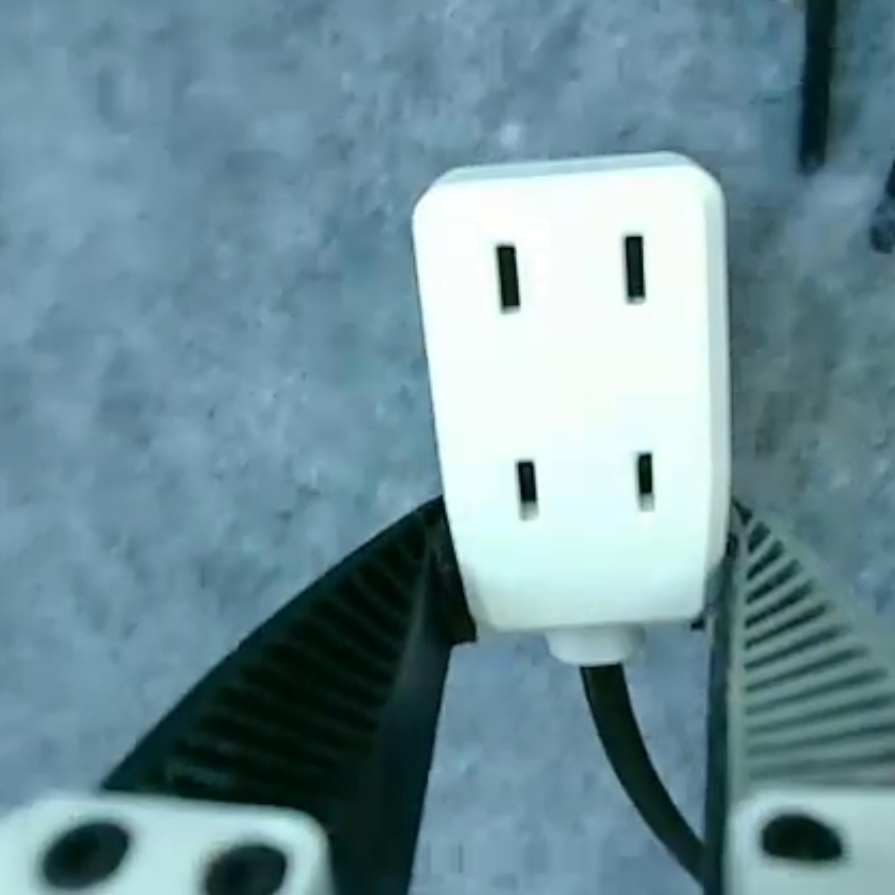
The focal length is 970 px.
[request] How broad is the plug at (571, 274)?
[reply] about 1.3 inches
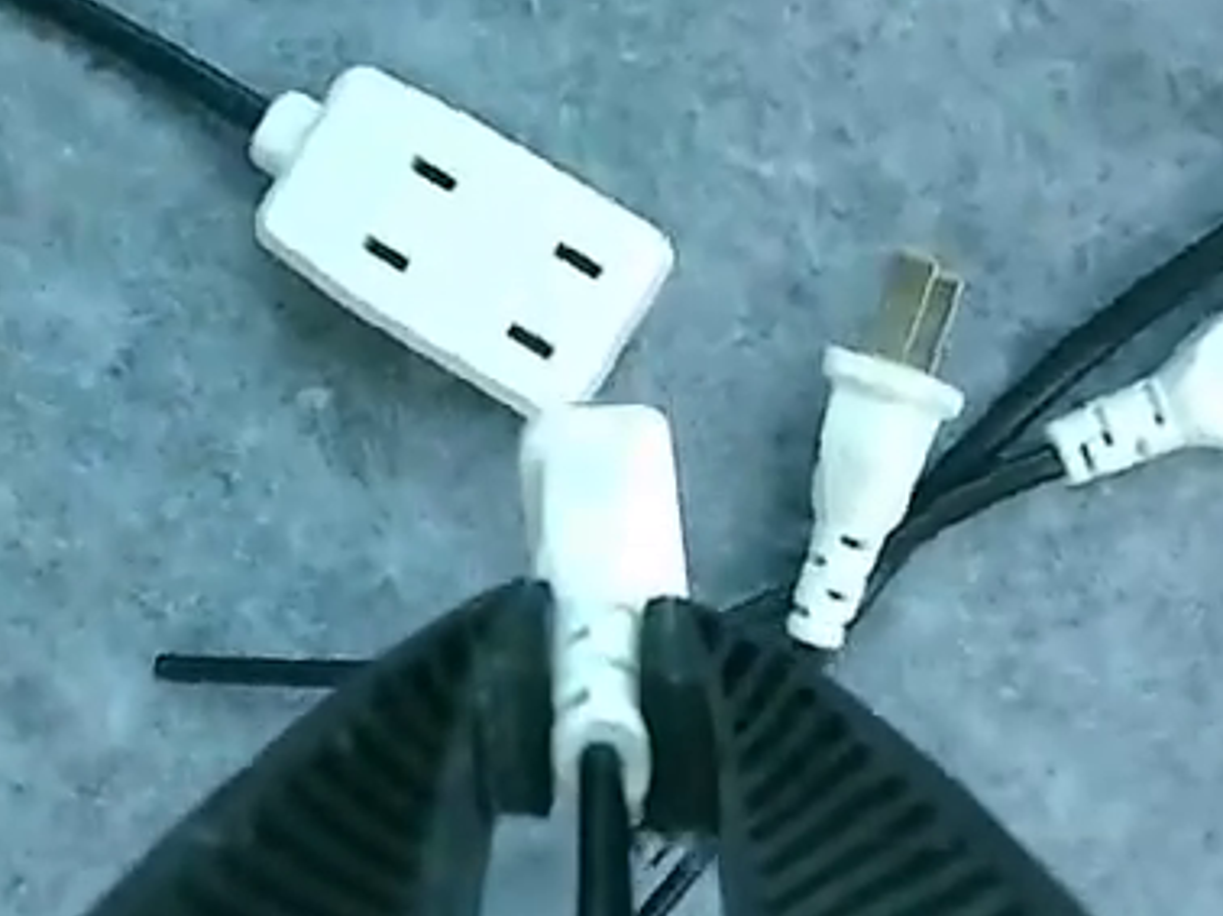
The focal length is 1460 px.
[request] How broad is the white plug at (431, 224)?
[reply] about 1.1 inches
